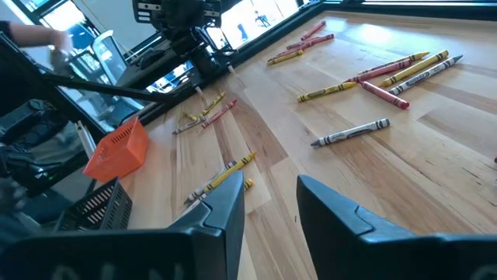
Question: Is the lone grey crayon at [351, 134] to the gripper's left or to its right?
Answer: Right.

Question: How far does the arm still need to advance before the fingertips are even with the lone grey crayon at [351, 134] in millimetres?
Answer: 186mm.

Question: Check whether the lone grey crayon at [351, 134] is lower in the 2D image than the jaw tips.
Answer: No.

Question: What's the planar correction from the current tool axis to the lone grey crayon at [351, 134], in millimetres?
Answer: Right by 105mm, then down by 42mm.

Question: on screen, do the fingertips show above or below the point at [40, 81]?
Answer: Below.

